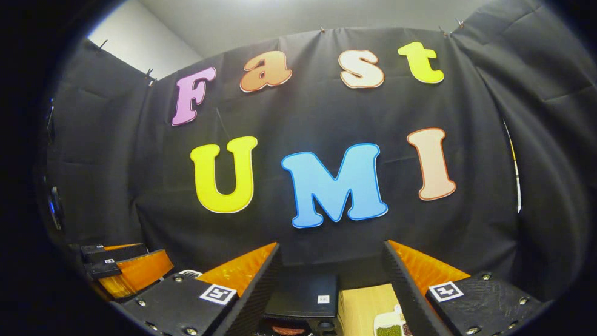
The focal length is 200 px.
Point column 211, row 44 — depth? about 159.0 centimetres
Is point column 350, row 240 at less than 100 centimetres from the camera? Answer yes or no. yes
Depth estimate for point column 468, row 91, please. about 54.2 centimetres
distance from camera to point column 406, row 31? about 67.1 centimetres
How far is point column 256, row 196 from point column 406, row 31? about 117.7 centimetres
